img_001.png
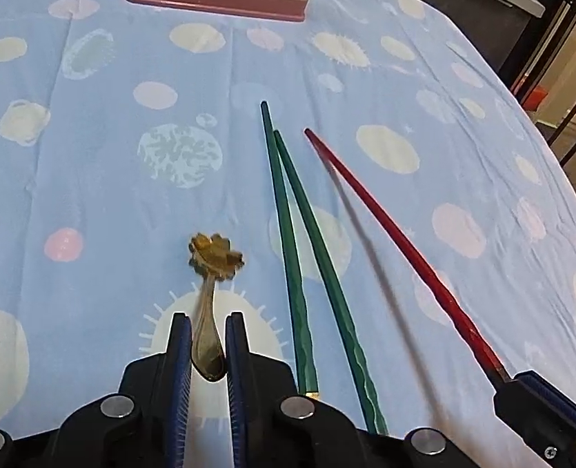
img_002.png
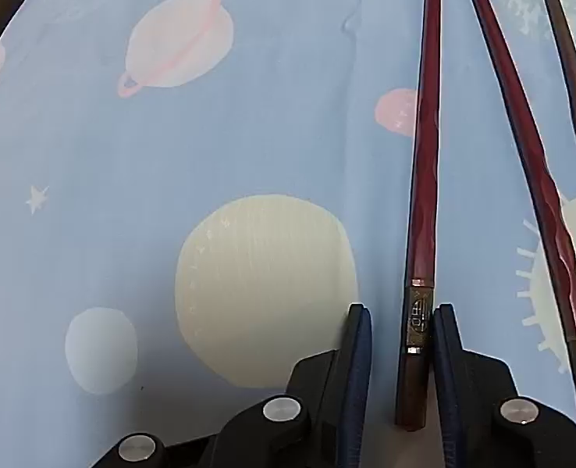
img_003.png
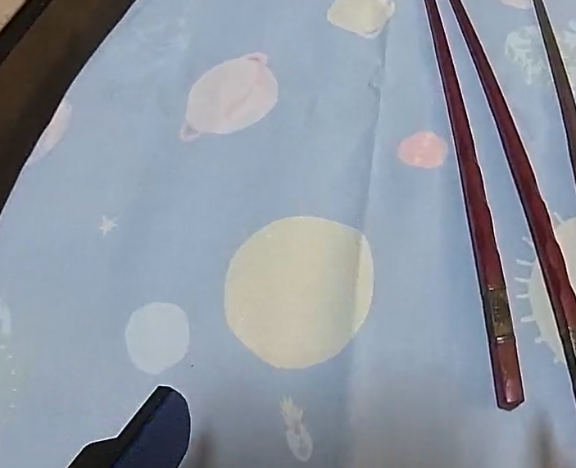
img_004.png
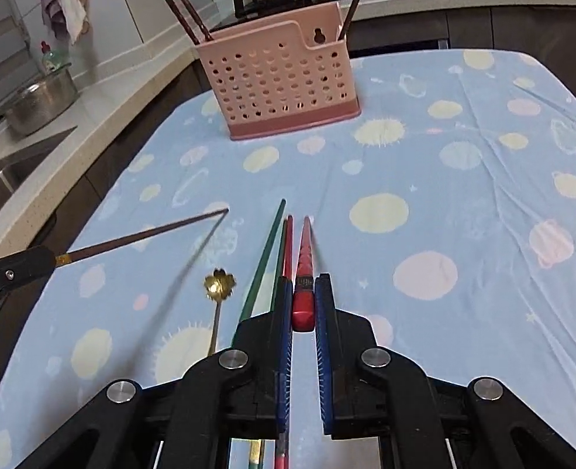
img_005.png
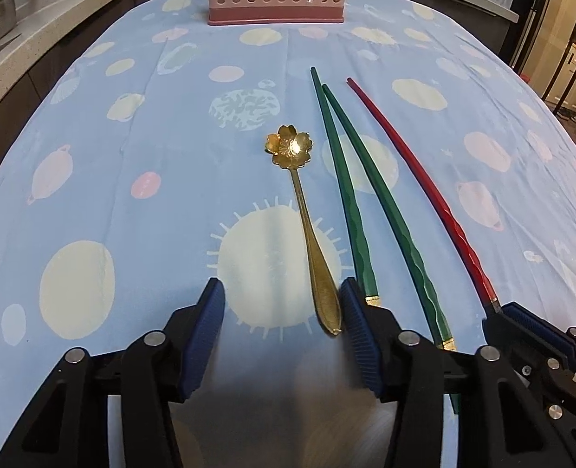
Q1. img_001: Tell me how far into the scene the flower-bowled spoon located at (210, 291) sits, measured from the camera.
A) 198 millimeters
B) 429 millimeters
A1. A

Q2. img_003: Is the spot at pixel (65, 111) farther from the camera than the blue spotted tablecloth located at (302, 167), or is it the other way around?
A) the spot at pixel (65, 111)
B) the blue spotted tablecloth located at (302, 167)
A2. A

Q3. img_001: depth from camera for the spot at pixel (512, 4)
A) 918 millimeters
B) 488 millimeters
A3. A

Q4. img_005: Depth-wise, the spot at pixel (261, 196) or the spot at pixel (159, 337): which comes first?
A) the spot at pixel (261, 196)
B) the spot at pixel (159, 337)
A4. B

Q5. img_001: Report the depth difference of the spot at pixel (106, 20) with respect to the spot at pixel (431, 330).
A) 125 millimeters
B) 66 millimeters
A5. B

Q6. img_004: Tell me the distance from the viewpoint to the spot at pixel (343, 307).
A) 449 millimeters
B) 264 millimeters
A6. B

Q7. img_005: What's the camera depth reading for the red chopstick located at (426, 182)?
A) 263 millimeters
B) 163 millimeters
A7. B

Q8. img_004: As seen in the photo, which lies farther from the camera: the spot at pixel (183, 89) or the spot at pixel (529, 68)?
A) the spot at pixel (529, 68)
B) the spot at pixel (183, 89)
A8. B

